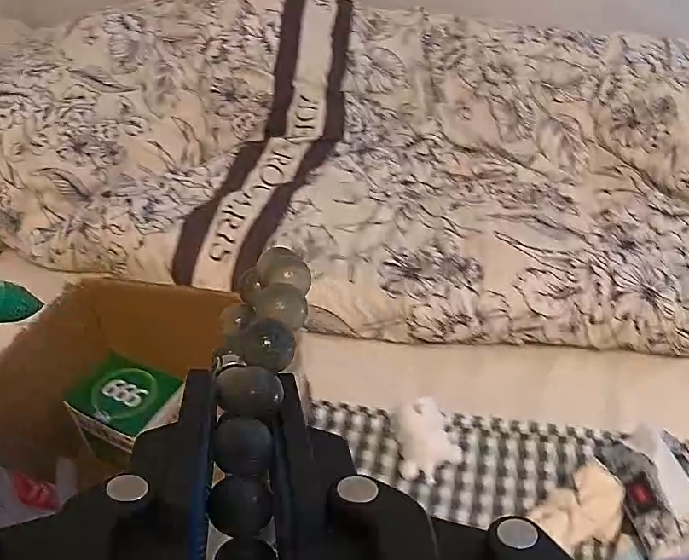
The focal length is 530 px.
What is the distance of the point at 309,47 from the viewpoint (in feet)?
2.733

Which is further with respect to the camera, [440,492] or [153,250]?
[153,250]

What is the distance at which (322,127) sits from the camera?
803mm

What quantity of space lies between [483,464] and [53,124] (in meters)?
0.793

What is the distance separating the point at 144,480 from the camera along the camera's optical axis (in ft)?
0.249

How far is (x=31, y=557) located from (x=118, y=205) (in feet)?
2.284

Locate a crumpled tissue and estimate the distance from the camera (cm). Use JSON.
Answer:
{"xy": [590, 498], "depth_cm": 36.6}

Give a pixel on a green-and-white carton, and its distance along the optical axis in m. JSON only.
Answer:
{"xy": [125, 400], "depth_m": 0.416}

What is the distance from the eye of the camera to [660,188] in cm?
62.7

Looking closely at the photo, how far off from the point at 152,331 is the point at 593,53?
78.0 centimetres

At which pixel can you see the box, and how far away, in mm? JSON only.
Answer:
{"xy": [2, 404], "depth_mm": 358}

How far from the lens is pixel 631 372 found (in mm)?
515

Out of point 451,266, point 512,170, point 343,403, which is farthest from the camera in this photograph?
point 512,170

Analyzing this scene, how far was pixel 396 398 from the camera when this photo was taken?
0.525 metres

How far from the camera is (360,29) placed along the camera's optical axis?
884mm

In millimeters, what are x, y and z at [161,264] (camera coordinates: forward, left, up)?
(642, 232, 19)

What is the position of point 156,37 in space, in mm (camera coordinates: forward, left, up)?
(832, 325, 438)

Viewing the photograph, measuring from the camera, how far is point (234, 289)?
63.3cm

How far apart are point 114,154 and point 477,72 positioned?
24.31 inches

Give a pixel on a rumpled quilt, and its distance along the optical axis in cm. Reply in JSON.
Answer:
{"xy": [411, 191], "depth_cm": 73.0}

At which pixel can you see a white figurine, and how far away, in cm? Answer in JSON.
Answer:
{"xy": [424, 434], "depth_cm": 44.1}

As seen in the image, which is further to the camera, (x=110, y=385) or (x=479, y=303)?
(x=479, y=303)
